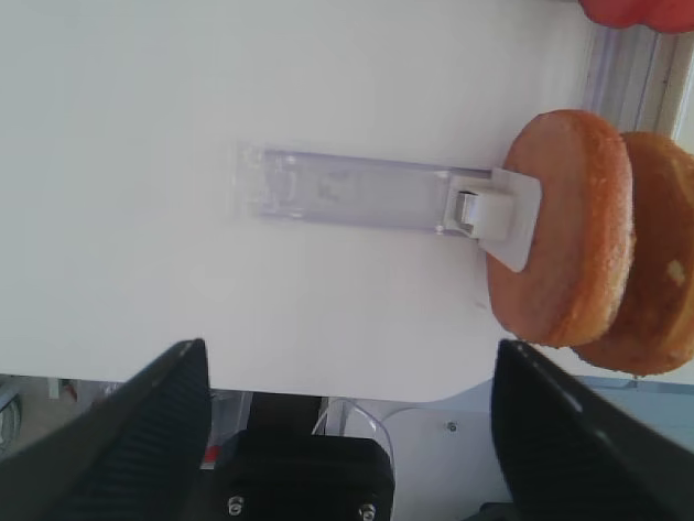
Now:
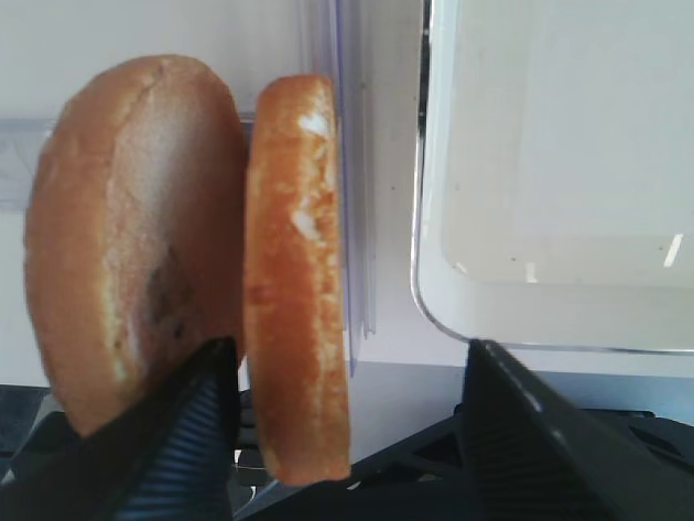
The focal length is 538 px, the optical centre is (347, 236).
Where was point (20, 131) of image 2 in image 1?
[360, 166]
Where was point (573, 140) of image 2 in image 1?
out of view
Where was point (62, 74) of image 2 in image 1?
[406, 131]
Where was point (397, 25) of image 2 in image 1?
[624, 124]
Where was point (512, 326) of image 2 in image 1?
hidden
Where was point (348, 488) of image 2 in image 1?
out of view
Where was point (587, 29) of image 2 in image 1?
out of view
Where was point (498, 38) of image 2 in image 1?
[677, 138]
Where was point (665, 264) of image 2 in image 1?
out of view
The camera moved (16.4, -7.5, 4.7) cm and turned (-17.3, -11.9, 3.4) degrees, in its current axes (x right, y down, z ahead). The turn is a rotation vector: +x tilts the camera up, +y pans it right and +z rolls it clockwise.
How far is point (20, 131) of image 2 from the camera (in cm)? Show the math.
Match in image 1: (360, 166)
Lens distortion: small
With the camera's turn undone = (360, 166) rotated by (17.3, 11.9, -3.4) degrees = (471, -21)
Disparity in x = 471 − 20 = 451 px
Pixels from centre = 471 − 347 = 124 px
Depth = (focal length × move right − pixels from centre × move ahead) / disparity = (538 × 16.4 − 124 × 4.7) / 451 = (8823.2 − 582.8) / 451 = 8240.4 / 451 = 18.3 cm
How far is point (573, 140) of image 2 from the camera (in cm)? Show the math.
Match in image 1: out of view, so can't triangulate
Estimated depth ≈ 17.0 cm
